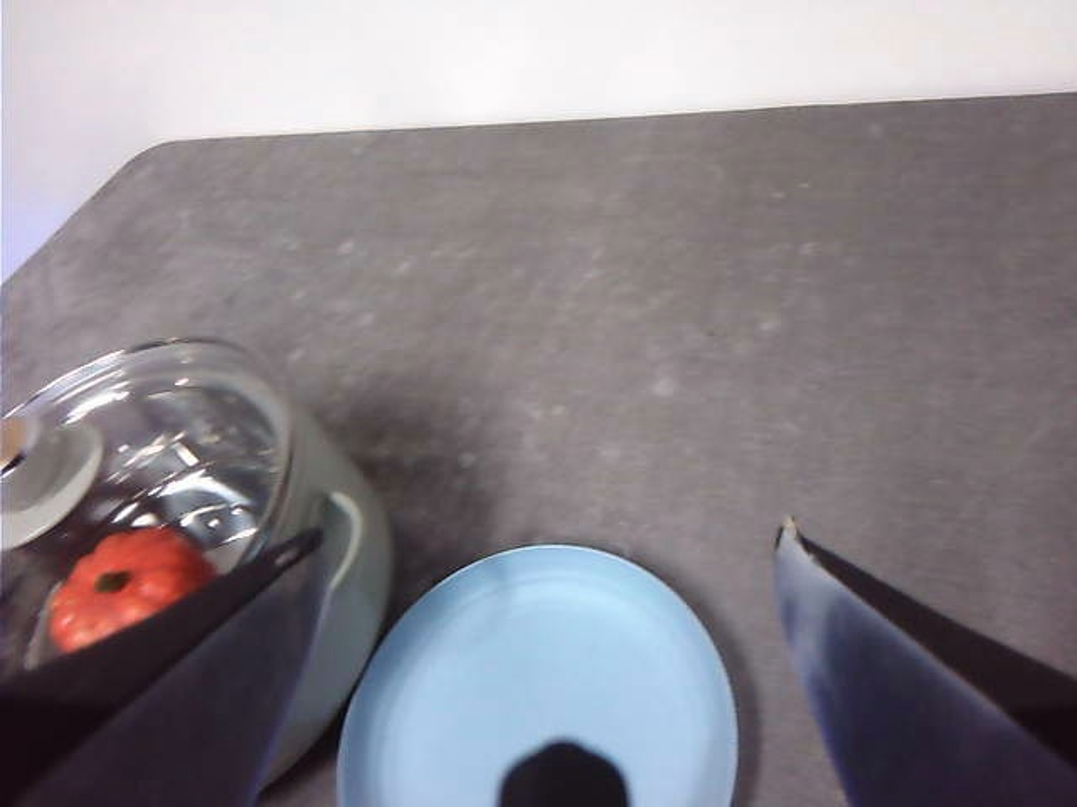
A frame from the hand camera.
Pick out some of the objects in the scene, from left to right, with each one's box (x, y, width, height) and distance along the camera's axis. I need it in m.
1. cooking pot: [0, 340, 392, 440], 0.472 m
2. glass pot lid: [0, 340, 293, 331], 0.471 m
3. red pumpkin: [49, 528, 166, 124], 0.388 m
4. light blue plate: [338, 546, 399, 261], 0.425 m

